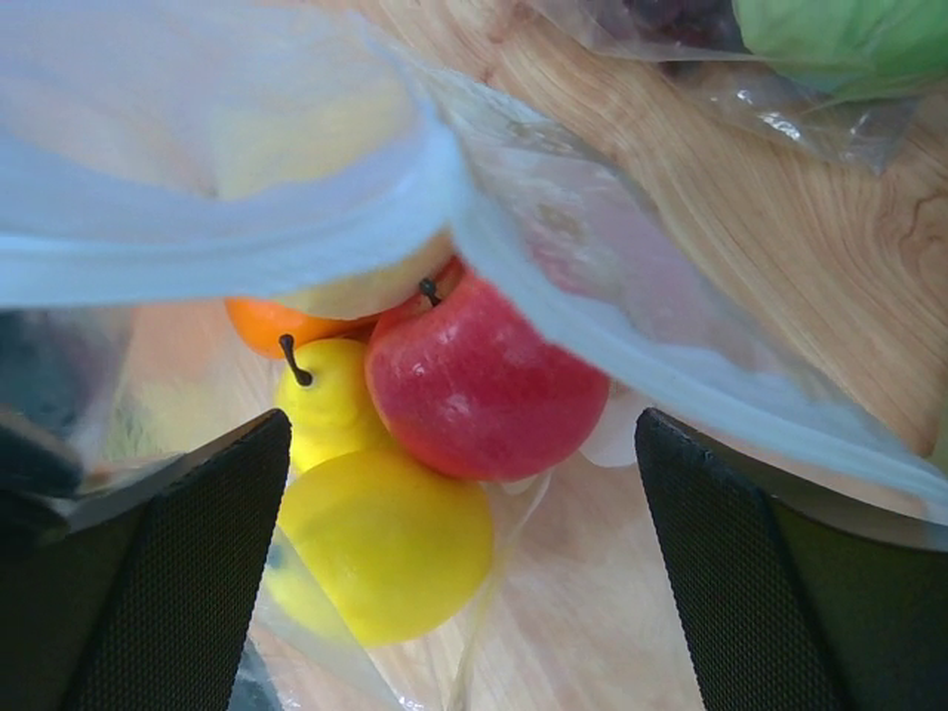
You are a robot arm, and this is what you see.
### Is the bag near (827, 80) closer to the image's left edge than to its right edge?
no

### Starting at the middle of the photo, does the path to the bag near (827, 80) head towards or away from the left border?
away from

